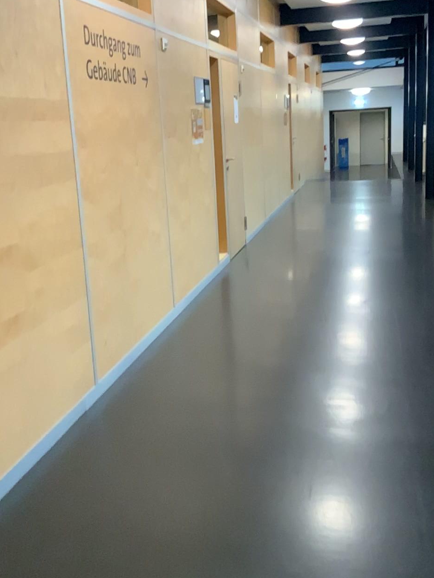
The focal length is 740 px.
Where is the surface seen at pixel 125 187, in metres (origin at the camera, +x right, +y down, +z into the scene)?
(-0.54, -0.60, 4.40)

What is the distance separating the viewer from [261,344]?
15.9 ft

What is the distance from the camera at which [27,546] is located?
104 inches

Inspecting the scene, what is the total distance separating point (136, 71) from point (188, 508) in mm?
2871

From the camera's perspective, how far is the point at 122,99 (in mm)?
4364

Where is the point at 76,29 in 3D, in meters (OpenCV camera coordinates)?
(-0.71, -1.30, 3.73)

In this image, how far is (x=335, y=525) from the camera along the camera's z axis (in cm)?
264

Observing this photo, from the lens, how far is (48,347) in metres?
3.40

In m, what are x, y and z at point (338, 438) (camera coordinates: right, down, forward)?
(0.55, 0.67, 3.35)

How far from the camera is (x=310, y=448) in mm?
3272

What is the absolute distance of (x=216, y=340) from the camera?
499 centimetres

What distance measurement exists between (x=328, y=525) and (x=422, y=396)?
4.42 feet

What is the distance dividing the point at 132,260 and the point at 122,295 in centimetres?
27

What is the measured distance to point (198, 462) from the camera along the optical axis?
10.5ft

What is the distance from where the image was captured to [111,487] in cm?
302
